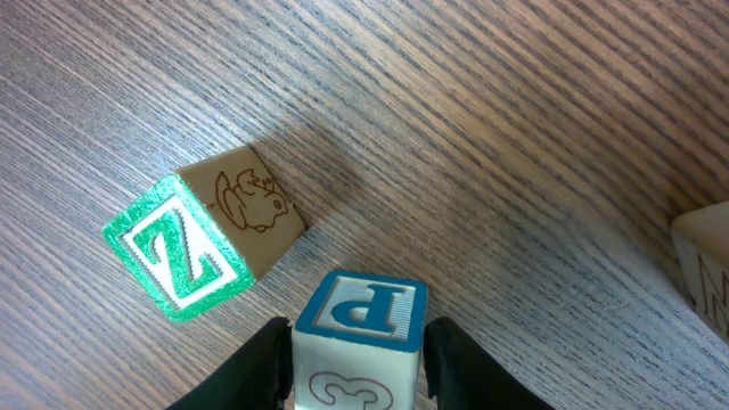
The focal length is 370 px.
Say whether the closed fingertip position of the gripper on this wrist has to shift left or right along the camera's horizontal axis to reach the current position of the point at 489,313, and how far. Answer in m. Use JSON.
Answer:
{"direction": "right", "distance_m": 0.036}

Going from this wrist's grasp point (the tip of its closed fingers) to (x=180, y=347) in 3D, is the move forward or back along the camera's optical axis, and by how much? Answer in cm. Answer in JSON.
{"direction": "forward", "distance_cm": 4.5}

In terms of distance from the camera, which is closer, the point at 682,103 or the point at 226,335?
the point at 682,103

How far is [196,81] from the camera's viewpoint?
10.1 cm

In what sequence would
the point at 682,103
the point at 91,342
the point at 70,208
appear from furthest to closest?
1. the point at 91,342
2. the point at 70,208
3. the point at 682,103

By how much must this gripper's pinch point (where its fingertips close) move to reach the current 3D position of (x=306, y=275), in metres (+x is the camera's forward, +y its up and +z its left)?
(0.019, 0.012, 0.017)

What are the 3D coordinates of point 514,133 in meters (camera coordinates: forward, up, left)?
(0.087, 0.017, -0.035)

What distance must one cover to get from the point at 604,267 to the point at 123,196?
0.144m

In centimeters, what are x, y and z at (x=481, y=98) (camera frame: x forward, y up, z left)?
(8.6, 2.5, -2.7)

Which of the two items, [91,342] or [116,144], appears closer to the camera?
[116,144]

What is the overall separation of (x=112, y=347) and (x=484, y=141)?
0.163 m

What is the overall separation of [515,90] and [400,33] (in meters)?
0.029

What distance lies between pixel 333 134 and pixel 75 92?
83mm

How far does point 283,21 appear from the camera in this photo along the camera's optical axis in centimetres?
9.0

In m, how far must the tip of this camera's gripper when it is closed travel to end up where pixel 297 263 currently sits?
0.031

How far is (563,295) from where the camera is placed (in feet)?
0.319

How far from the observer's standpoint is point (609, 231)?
0.292ft

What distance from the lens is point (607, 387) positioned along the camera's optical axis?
0.103m

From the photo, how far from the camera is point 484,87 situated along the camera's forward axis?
0.278 feet

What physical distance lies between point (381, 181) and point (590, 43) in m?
0.056

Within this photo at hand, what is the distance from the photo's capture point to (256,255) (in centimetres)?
8.3

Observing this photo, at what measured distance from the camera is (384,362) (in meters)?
0.080

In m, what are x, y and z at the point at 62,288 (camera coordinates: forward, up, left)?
(0.145, -0.033, 0.120)

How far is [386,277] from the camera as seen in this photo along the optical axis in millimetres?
105

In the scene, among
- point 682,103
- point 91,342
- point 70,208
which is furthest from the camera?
point 91,342

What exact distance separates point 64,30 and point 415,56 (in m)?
0.101

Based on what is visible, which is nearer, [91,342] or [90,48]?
[90,48]
